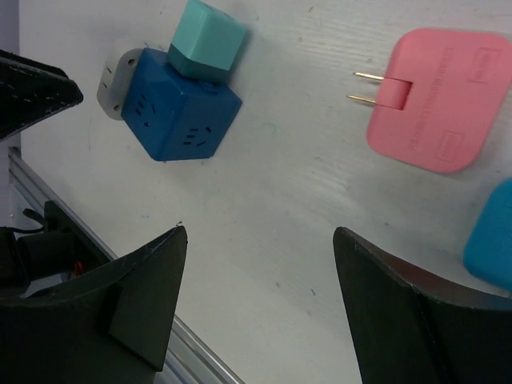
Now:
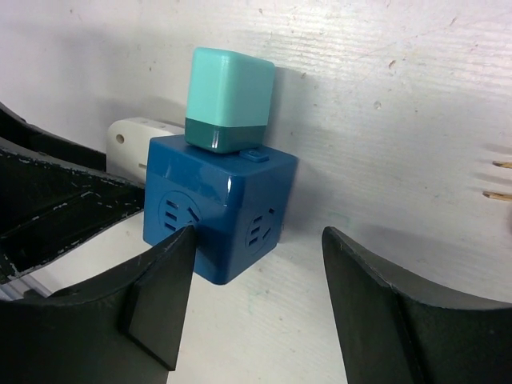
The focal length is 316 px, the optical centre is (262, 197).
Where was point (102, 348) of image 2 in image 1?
on the gripper
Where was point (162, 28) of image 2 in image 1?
out of view
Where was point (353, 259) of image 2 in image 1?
on the gripper
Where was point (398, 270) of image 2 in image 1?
on the gripper
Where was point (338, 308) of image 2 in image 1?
on the gripper
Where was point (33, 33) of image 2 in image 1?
out of view
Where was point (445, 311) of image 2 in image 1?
on the gripper
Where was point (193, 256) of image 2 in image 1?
on the gripper
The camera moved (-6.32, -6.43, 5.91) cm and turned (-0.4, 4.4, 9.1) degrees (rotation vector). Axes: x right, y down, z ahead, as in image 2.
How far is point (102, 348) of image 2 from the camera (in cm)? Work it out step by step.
Match in image 1: it moves with the camera, so can't triangulate
Estimated depth ≈ 6.5 cm
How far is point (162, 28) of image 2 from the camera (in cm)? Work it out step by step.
Match in image 1: out of view, so can't triangulate
Estimated depth ≈ 20.7 cm
